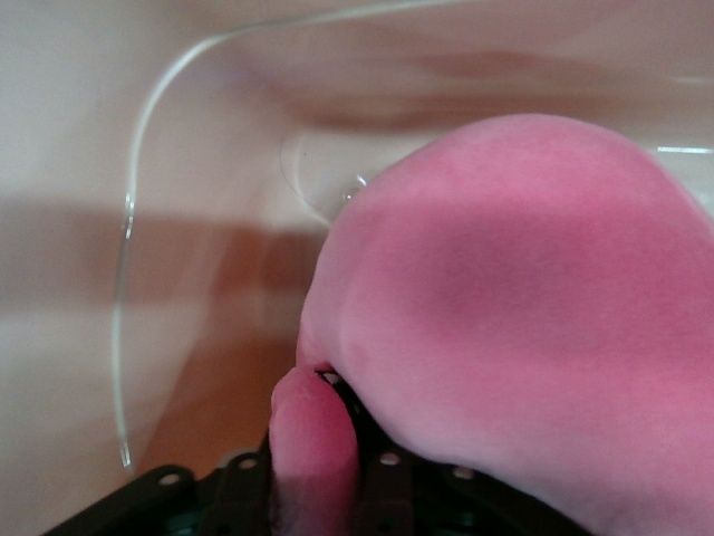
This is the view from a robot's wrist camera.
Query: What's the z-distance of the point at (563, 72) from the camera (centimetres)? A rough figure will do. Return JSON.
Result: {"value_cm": 14}
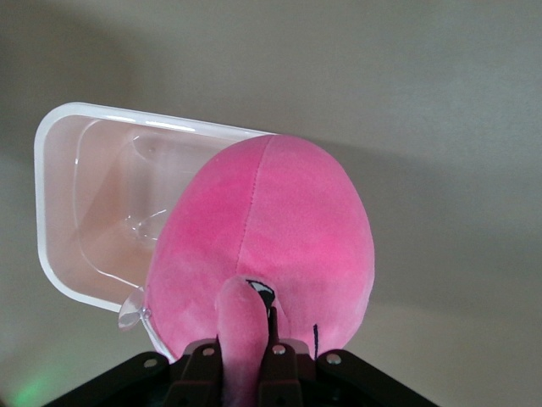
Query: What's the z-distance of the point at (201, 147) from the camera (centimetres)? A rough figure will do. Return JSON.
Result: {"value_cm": 47}
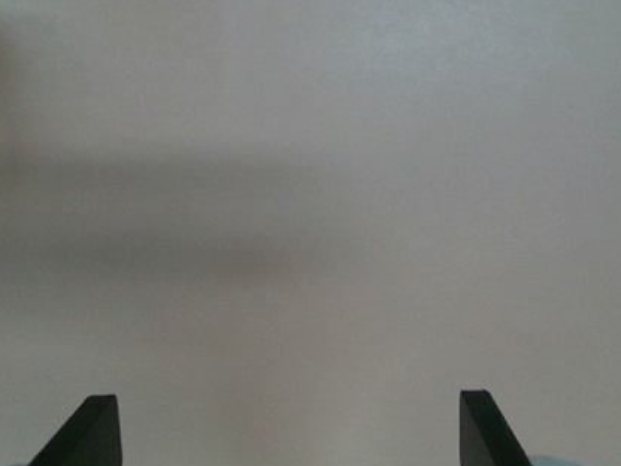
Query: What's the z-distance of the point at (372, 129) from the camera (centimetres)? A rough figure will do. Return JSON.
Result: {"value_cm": 58}
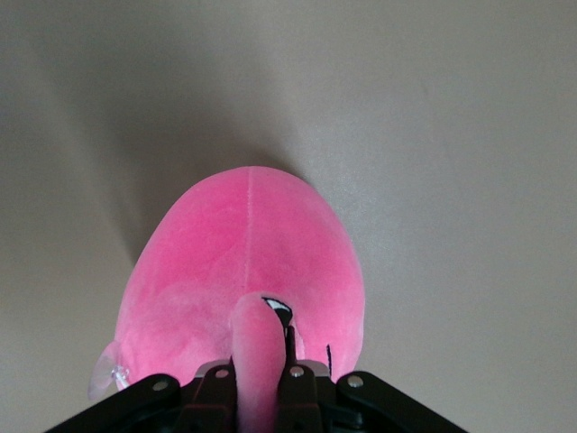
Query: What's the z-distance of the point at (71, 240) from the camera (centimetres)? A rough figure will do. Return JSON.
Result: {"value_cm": 28}
